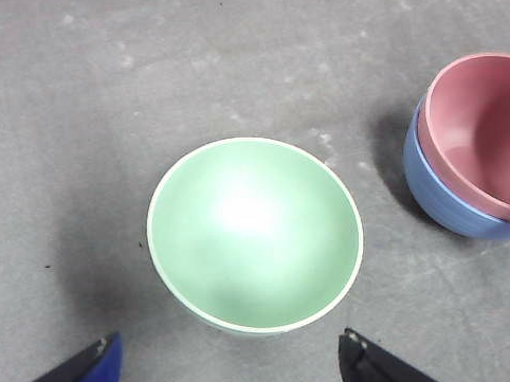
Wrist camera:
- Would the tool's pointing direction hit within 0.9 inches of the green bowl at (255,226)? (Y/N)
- N
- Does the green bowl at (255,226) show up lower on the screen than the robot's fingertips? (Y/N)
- N
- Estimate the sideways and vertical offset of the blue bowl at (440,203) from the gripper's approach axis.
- 6.5 inches right and 1.1 inches down
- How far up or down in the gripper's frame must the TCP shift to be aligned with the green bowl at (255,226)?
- 2.1 inches down
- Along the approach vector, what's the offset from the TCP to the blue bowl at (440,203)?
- 10.0 inches
